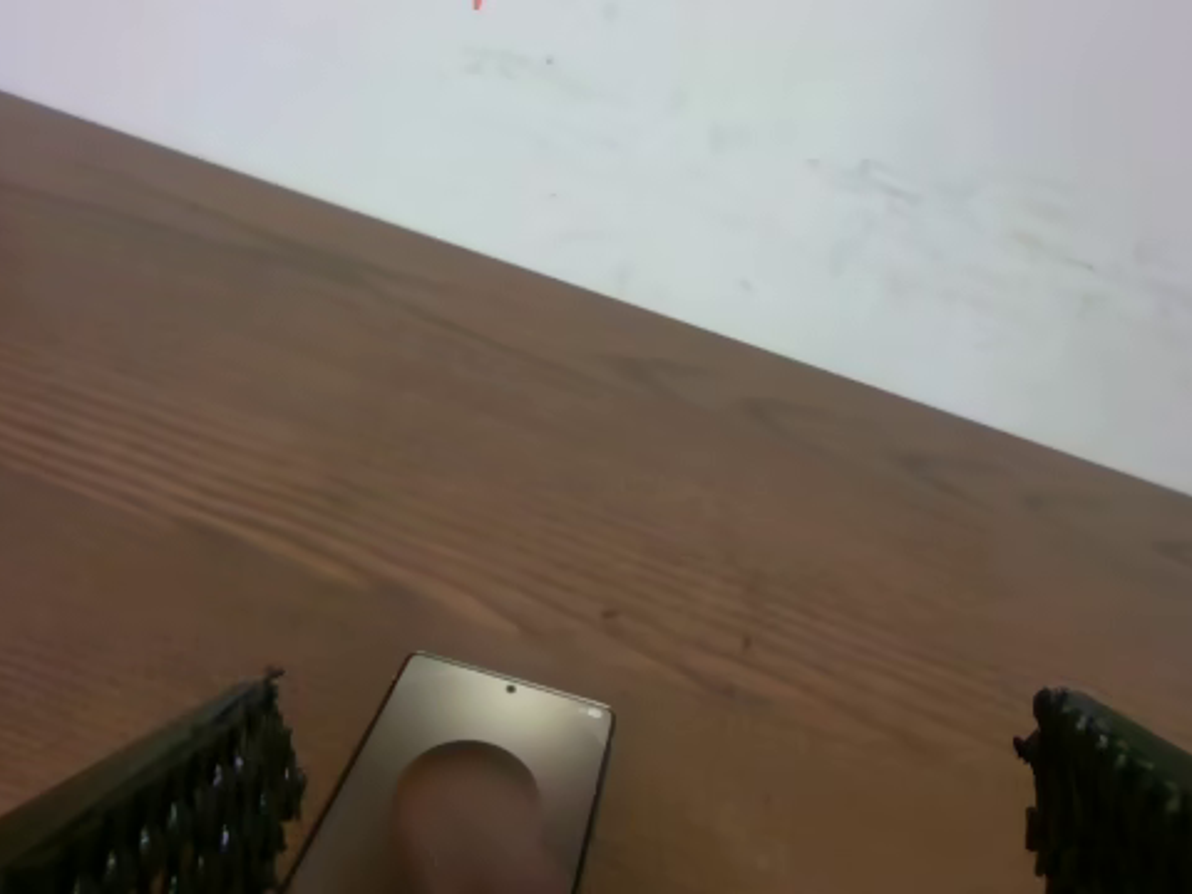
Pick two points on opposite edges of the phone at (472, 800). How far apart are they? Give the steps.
Actual span ≈ 7.6 cm
Edge pixels: (346, 769), (589, 830)
Span in pixels = √((589 - 346)² + (830 - 769)²) = 251 px
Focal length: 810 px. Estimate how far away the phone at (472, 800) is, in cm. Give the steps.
Distance = focal length × actual span / span in pixels = 810 × 7.6 / 251 = 24.5 cm
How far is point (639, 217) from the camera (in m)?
0.585
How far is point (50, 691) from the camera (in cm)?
24.0
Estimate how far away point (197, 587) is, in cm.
28.6
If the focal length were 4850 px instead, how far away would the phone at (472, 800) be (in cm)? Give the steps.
Distance = focal length × actual span / span in pixels = 4850 × 7.6 / 251 = 146.9 cm
